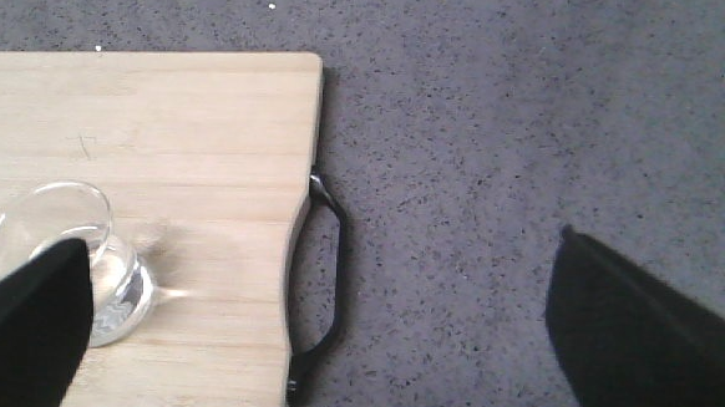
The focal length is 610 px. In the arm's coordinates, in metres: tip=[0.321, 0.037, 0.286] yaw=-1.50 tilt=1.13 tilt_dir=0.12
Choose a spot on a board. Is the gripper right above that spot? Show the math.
Board: pixel (194, 142)
Spot straight below the gripper: below the image
Error right in the image ≈ -0.086 m
Error up in the image ≈ 0.161 m
Image right, in the arm's axes = (cos(yaw), sin(yaw)) = (cos(-1.50), sin(-1.50)) = (0.071, -0.997)
Image up, in the arm's axes = (-sin(yaw), cos(yaw)) = (0.997, 0.071)
Move = error right × image right + error up × image up = -0.086 × (0.071, -0.997) + 0.161 × (0.997, 0.071) = (0.154, 0.097) m
Goal = tip + move = (0.321, 0.037) + (0.154, 0.097) = (0.475, 0.134) m
Distance to move = √(0.154² + 0.097²) = 0.182 m
Lined up (within 0.02 m)? 0.182 ≥ 0.02, so no
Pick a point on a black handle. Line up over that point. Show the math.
Black handle: pixel (305, 360)
Spot straight below the gripper: below the image
Error right in the image ≈ -0.028 m
Error up in the image ≈ 0.045 m
Image right, in the arm's axes = (cos(yaw), sin(yaw)) = (cos(-1.50), sin(-1.50)) = (0.071, -0.997)
Image up, in the arm's axes = (-sin(yaw), cos(yaw)) = (0.997, 0.071)
Move = error right × image right + error up × image up = -0.028 × (0.071, -0.997) + 0.045 × (0.997, 0.071) = (0.043, 0.031) m
Goal = tip + move = (0.321, 0.037) + (0.043, 0.031) = (0.364, 0.068) m
Distance to move = √(0.043² + 0.031²) = 0.053 m
Already lined up (within 0.02 m)? 0.053 ≥ 0.02, so no
